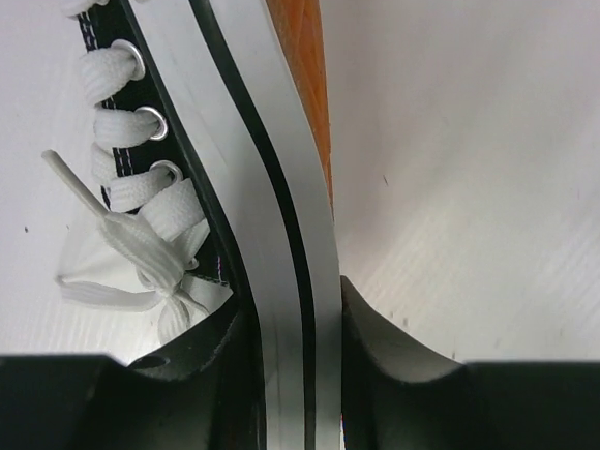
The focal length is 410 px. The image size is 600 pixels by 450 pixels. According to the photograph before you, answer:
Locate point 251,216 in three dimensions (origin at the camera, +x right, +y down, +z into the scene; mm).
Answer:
(-11, -2, 95)

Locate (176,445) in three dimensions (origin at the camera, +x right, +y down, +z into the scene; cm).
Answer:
(-1.7, 3.0, 5.4)

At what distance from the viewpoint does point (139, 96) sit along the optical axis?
4.38 inches

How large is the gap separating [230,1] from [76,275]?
6.64 inches

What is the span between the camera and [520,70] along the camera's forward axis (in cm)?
14.1

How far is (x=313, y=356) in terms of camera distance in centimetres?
10.7

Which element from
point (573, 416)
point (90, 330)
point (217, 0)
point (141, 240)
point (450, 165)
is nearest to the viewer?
point (573, 416)

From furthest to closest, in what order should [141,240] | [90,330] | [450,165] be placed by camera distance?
[90,330]
[450,165]
[141,240]

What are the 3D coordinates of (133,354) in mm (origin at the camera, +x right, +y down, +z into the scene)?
(-88, 68, 211)

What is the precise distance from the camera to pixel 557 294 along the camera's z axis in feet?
0.545

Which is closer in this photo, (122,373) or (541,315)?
(122,373)

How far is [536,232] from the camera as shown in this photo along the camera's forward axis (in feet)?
0.521

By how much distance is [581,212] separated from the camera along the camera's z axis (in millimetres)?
154

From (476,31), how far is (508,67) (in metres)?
0.017

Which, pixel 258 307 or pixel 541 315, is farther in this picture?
pixel 541 315

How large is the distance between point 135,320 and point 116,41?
0.140 meters

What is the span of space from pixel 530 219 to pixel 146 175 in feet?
0.461

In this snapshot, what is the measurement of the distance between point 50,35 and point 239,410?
16.2cm

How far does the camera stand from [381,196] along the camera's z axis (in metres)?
0.163

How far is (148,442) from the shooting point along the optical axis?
45 millimetres

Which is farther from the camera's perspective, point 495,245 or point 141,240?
point 495,245

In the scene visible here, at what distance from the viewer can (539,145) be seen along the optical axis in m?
0.148
